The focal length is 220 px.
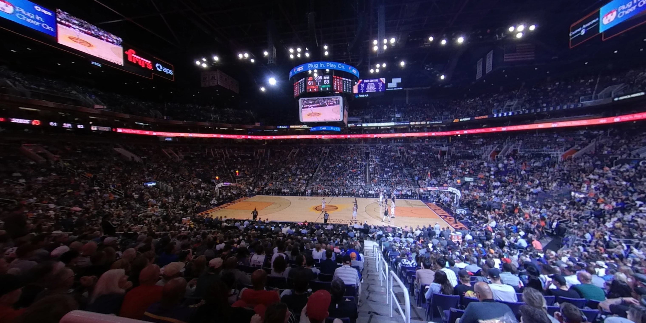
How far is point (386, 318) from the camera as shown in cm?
412

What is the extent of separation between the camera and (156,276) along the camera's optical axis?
8.59 ft

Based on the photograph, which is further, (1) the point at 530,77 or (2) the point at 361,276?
(1) the point at 530,77

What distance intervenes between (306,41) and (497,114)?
25.0 m

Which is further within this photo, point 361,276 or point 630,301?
point 361,276

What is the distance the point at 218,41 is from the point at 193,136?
1986 centimetres

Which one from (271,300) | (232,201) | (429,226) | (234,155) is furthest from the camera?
(234,155)

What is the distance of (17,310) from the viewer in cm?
200

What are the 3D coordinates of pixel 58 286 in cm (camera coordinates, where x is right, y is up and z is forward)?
(-320, -152, 266)

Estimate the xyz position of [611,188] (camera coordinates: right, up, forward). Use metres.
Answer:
(19.28, -1.83, 14.72)

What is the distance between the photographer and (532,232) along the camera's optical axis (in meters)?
12.1

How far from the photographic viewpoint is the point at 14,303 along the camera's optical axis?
2336mm

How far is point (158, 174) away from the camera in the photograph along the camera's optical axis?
25.5m

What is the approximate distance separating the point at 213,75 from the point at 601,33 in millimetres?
34390

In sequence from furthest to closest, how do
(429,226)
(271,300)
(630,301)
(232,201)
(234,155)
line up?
1. (234,155)
2. (232,201)
3. (429,226)
4. (630,301)
5. (271,300)

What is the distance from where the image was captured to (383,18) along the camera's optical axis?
12289 millimetres

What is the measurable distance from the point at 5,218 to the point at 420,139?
42.6 meters

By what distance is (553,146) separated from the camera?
75.5 feet

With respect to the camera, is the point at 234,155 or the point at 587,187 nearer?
the point at 587,187

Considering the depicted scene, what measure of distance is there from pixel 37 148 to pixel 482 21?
125ft

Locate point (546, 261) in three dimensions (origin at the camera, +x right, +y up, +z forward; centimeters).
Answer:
(736, -329, 724)

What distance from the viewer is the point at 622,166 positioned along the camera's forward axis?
16.3 meters

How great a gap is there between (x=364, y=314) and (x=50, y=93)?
29.8 metres
